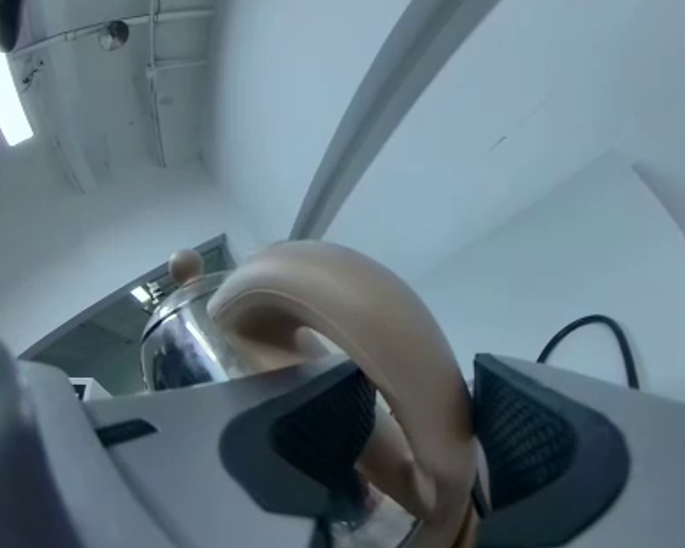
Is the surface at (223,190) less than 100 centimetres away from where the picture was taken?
No
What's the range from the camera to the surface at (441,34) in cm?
60.4
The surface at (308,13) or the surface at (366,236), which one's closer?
surface at (308,13)
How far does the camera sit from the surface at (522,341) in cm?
23.3
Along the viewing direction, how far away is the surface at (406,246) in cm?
129.1
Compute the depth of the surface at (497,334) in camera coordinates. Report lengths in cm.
28.6
